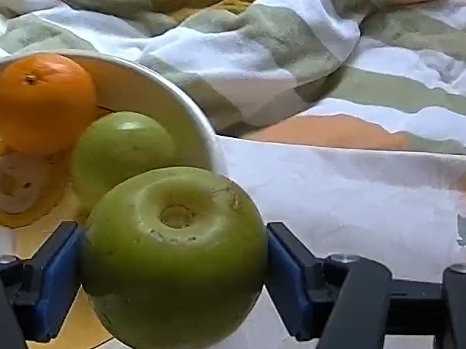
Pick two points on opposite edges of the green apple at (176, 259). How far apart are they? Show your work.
True span ≈ 4.2 cm
Edge pixels: (80, 259), (265, 259)
Span in pixels = 265 - 80 = 185 px
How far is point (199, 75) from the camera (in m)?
0.523
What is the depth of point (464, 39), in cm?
64.0
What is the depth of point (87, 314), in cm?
23.8
